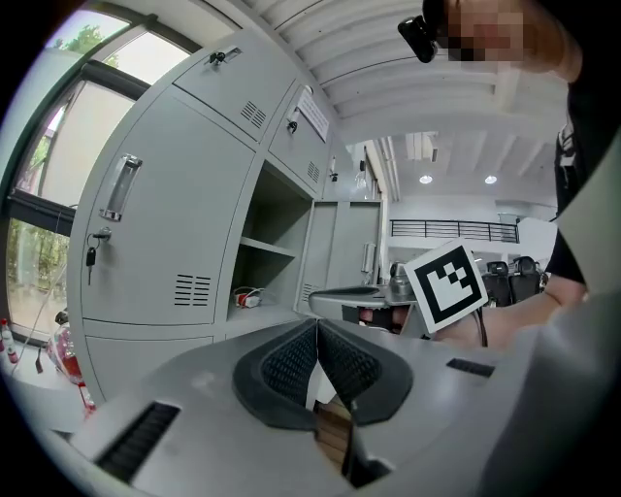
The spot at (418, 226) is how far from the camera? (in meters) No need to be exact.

Depth: 5.95 m.

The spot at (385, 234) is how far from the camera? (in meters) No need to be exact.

Depth: 6.34 m.

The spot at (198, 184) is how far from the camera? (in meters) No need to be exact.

Depth: 0.22 m.

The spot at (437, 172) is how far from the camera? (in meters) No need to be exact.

Depth: 4.41 m.

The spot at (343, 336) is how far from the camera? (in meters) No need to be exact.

Depth: 0.08 m.

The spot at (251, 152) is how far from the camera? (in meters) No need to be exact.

Depth: 0.31 m.

